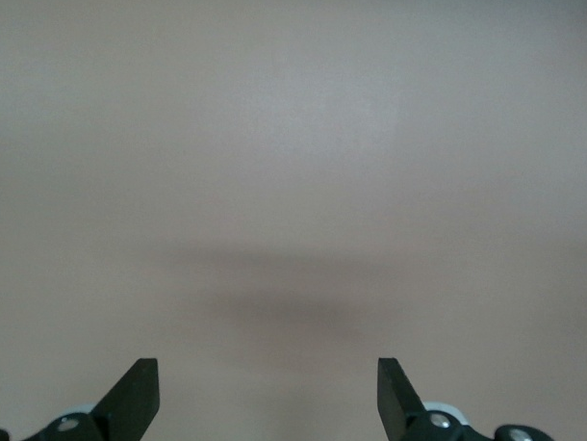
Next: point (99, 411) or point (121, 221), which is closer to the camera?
point (99, 411)

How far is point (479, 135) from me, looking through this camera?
563 mm

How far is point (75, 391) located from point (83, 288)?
185 mm

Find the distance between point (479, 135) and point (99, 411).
595 mm

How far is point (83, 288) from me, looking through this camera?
608 mm

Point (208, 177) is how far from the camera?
581 mm

